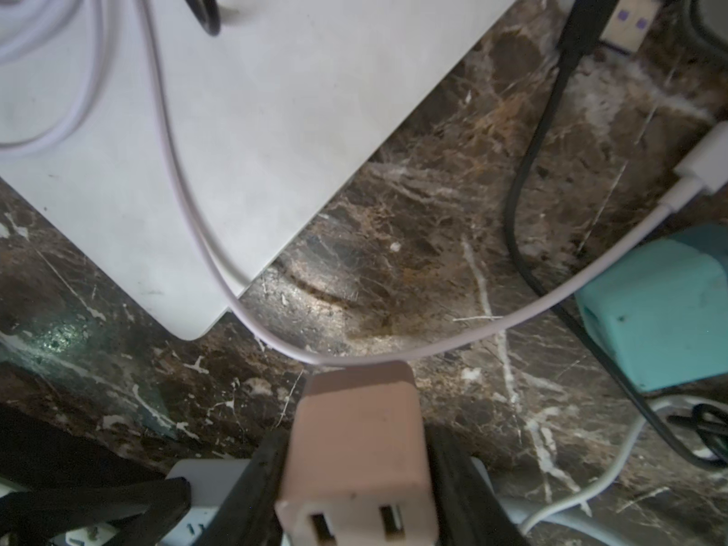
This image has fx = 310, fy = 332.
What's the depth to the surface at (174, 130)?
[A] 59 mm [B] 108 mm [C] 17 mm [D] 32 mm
[B] 108 mm
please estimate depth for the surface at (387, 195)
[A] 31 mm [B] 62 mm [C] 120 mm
[C] 120 mm
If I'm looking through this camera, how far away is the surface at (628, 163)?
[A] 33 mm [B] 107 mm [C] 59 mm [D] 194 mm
[B] 107 mm
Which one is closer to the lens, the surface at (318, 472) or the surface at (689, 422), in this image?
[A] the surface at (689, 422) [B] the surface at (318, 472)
[B] the surface at (318, 472)
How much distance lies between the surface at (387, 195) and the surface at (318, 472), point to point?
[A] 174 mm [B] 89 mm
[B] 89 mm
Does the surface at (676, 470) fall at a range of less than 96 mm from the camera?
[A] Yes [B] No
[B] No
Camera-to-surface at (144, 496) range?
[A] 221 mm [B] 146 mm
[B] 146 mm
